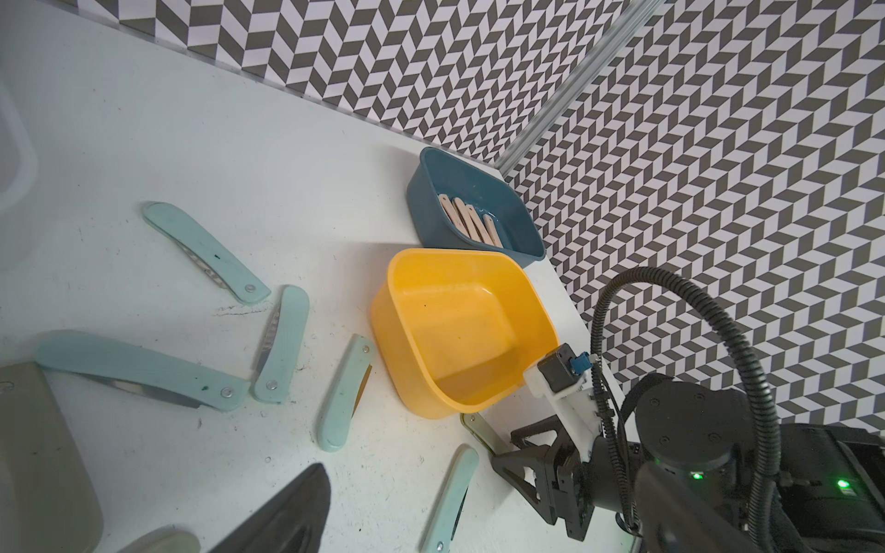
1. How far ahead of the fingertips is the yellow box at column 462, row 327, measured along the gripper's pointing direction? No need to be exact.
29 cm.
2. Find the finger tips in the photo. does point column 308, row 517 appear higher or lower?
Lower.
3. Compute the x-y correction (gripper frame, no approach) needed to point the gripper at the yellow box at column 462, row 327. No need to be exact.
Left: 1 cm, down: 13 cm.
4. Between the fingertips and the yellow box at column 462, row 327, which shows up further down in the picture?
The fingertips.
